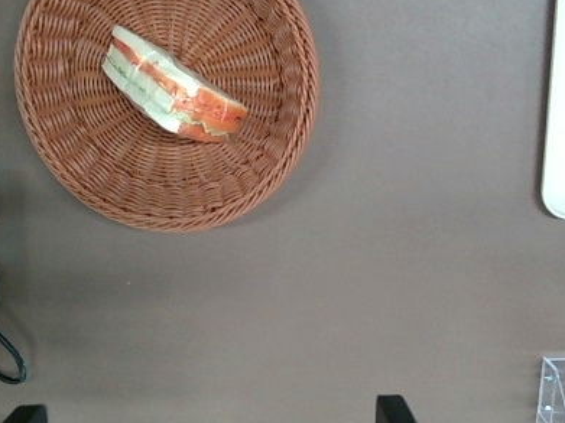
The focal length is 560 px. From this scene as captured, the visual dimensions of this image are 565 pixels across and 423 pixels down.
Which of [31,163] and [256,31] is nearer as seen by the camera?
[256,31]

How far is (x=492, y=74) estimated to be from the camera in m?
0.591

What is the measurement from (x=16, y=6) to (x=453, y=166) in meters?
0.491

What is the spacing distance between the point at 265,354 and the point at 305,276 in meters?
0.107

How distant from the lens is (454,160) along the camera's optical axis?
2.001ft

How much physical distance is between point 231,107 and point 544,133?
1.117 feet

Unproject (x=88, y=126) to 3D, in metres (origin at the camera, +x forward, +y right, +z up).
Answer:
(0.592, -0.203, 0.090)

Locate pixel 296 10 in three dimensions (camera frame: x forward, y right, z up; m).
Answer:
(0.530, 0.014, 0.190)

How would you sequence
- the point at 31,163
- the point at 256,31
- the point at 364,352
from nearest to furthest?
the point at 256,31 → the point at 31,163 → the point at 364,352

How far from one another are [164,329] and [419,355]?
0.302 m

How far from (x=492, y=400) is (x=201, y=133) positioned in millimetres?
467

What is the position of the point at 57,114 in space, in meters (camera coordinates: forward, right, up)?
(0.572, -0.228, 0.098)

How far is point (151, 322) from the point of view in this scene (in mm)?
653

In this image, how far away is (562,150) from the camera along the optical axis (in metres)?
0.604

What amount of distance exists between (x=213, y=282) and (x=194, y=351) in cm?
8.9

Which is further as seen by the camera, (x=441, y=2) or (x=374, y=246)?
(x=374, y=246)

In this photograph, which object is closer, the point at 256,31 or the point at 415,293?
the point at 256,31

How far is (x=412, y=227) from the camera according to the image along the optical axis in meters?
0.626

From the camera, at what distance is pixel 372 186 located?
617mm

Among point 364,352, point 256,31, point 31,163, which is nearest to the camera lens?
point 256,31

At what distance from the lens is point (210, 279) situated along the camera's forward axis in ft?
2.103

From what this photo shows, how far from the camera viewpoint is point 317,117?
602 millimetres

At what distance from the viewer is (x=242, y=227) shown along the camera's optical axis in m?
0.628
